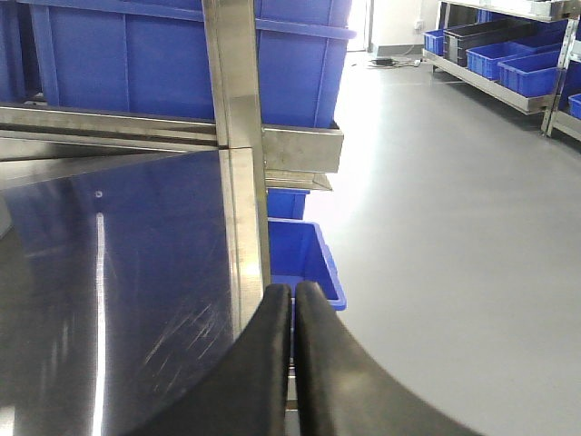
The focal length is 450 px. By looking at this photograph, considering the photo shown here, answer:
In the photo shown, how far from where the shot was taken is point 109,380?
0.931 feet

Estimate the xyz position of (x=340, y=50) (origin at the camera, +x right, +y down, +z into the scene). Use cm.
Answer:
(7.9, -23.9, 69.7)

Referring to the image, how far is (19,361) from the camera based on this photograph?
29.5cm

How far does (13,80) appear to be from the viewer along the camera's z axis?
26.88 inches

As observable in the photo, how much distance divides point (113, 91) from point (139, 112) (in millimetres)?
48

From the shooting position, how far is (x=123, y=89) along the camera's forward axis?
691 mm

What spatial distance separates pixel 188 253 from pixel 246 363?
1.120 feet

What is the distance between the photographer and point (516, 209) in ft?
6.766

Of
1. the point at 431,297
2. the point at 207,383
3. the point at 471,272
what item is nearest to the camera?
the point at 207,383

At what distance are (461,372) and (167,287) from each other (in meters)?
1.143

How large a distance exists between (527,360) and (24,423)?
4.490 feet

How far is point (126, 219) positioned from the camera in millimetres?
466

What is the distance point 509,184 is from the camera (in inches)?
89.71

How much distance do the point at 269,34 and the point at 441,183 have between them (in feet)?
6.029

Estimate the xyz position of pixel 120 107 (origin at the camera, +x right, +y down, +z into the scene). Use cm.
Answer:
(-26.5, -15.1, 70.4)

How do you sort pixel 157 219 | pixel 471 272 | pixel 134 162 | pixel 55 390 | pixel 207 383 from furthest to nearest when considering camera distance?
pixel 471 272 > pixel 134 162 > pixel 157 219 > pixel 55 390 > pixel 207 383

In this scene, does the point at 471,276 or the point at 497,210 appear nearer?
the point at 471,276

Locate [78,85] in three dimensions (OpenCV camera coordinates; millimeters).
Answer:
(-320, -180, 685)

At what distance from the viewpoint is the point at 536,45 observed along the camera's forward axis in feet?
11.049

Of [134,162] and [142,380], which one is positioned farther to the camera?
[134,162]

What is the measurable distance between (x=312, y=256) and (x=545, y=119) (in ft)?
7.956

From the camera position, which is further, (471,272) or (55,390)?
(471,272)

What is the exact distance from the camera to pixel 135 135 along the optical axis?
2.200 feet
